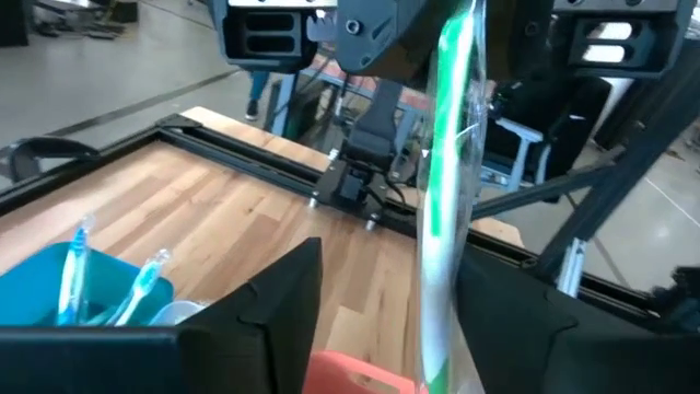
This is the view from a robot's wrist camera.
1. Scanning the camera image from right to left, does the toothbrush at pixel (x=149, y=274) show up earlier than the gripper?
no
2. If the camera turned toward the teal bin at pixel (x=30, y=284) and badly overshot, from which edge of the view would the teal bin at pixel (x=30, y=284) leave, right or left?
right
